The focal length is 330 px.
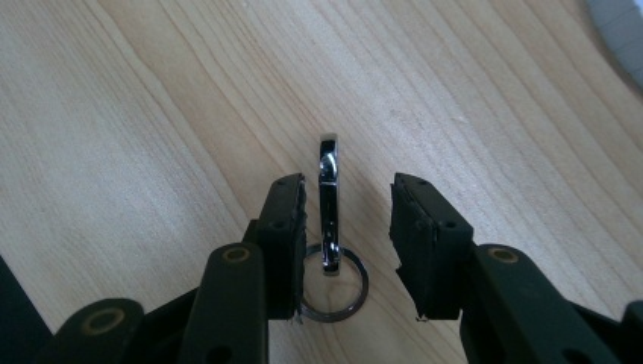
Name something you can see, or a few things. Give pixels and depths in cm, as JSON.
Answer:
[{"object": "clip", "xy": [329, 205], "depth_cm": 11.8}]

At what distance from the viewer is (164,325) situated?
0.061 metres

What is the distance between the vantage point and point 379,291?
12.2 centimetres

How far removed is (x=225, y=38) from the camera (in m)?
0.127

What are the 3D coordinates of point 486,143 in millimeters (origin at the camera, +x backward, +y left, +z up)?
(-123, -62, 14)

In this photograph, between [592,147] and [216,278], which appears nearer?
[216,278]

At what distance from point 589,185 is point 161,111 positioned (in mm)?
164

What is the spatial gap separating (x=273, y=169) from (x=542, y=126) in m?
0.102

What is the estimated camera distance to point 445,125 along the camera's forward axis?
0.406 ft

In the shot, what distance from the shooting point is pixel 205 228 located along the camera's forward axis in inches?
4.93

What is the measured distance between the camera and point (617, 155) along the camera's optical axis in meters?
0.121

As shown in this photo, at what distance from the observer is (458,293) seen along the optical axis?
75 mm

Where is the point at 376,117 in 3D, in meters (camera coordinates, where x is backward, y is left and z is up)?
(-0.124, -0.021, 0.024)

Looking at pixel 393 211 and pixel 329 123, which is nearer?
pixel 393 211

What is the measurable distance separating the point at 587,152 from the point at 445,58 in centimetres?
6.3

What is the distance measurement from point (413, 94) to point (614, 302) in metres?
0.106

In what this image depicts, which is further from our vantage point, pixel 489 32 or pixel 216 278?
pixel 489 32

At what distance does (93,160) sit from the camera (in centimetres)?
12.7
